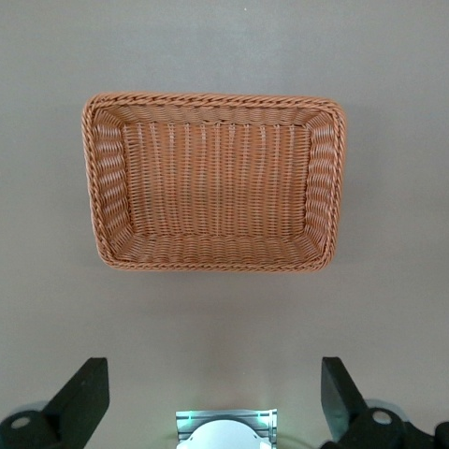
(1) Is the brown basket's width under 100 mm?
Solution: No
(2) Give the true size of the brown basket along its longest axis.
Solution: That's around 340 mm.
(3) What's the distance to the brown basket from the camera position?
Solution: Its depth is about 546 mm.
